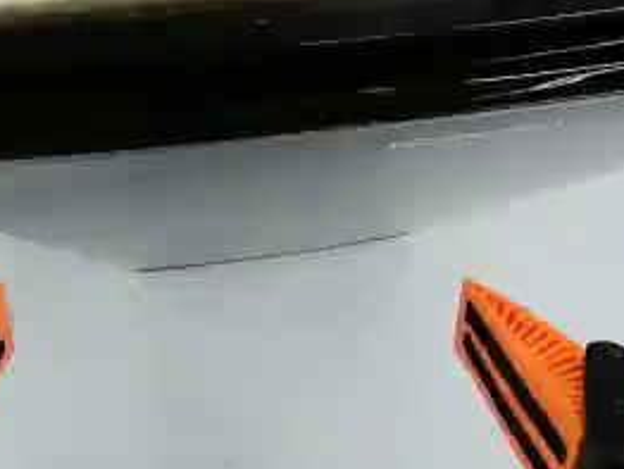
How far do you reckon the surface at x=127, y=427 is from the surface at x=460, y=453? ~51.7 cm
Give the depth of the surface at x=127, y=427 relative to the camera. ~87.8 cm
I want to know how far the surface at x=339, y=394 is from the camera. ~94.0 cm
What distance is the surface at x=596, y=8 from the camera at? ~18.1 cm
